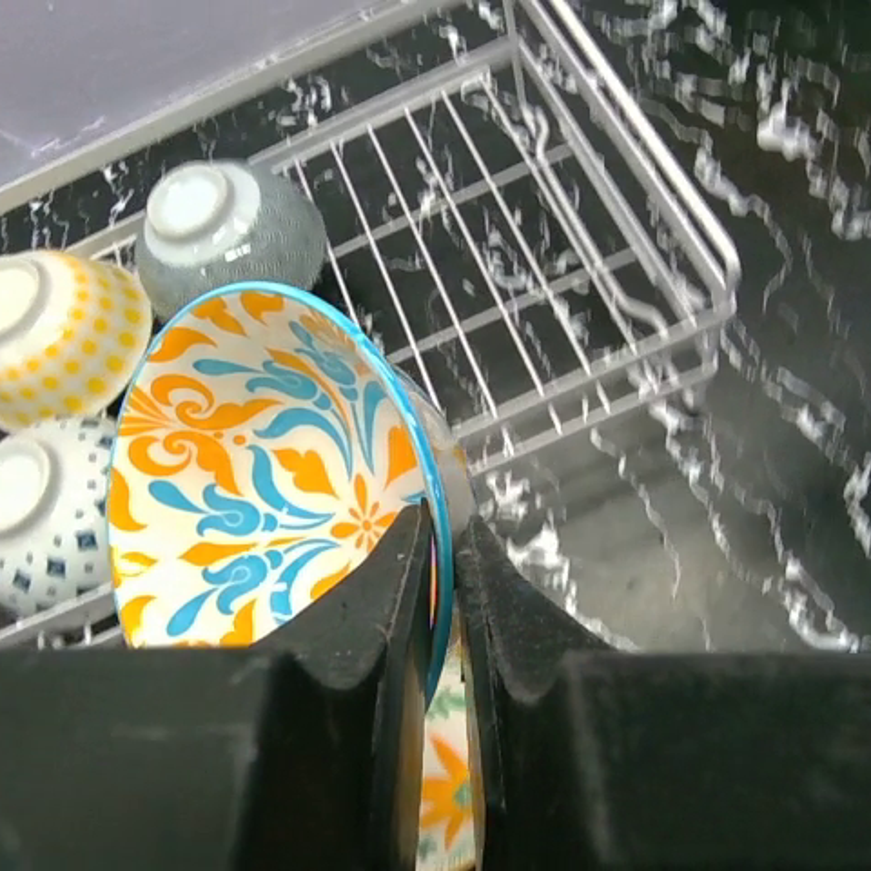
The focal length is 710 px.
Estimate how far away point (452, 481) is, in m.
0.144
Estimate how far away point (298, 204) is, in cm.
40.6
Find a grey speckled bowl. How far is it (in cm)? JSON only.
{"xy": [225, 222], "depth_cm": 37.7}
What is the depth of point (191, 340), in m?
0.183
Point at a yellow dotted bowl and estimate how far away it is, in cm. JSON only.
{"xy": [53, 325], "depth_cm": 38.4}
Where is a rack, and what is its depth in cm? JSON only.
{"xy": [516, 149], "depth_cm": 48.0}
